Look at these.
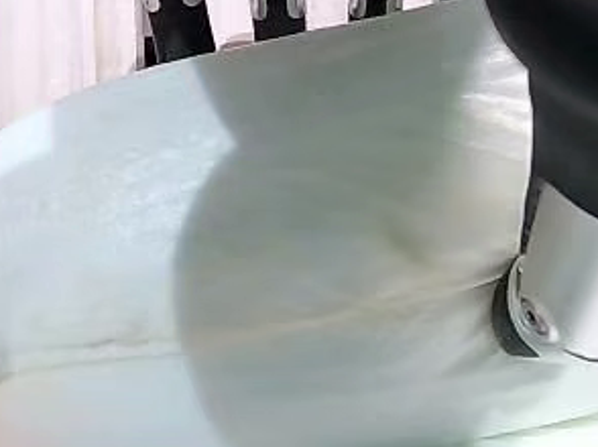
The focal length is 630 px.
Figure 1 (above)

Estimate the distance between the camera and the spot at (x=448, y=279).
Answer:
around 9cm
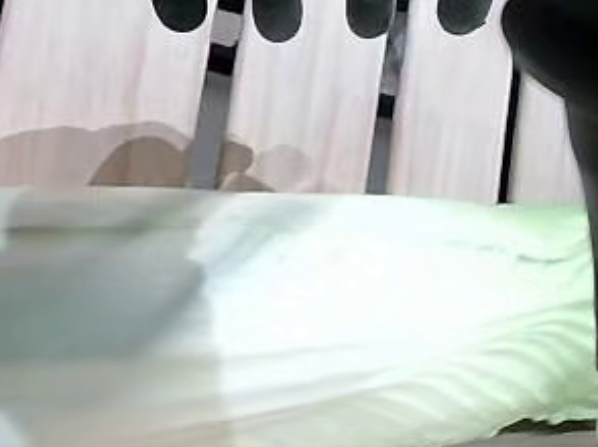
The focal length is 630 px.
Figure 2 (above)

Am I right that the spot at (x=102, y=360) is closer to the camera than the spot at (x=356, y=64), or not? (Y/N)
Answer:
Y
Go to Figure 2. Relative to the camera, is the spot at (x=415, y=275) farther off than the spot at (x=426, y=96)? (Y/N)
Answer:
N
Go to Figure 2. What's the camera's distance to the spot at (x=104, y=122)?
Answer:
around 21cm
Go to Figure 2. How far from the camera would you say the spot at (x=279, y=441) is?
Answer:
around 14cm
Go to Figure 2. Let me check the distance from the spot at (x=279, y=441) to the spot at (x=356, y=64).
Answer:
around 15cm
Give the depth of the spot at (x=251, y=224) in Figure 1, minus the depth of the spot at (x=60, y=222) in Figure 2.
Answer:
-3cm
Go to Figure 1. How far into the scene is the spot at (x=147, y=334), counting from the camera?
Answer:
around 10cm
